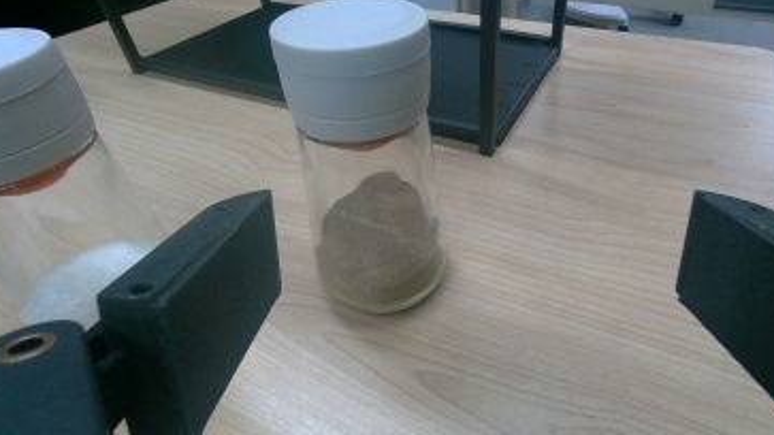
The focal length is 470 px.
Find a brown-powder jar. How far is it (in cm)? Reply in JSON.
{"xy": [367, 152], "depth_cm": 16.8}
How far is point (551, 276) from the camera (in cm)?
24.0
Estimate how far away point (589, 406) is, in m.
0.186
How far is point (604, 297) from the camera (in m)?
0.229
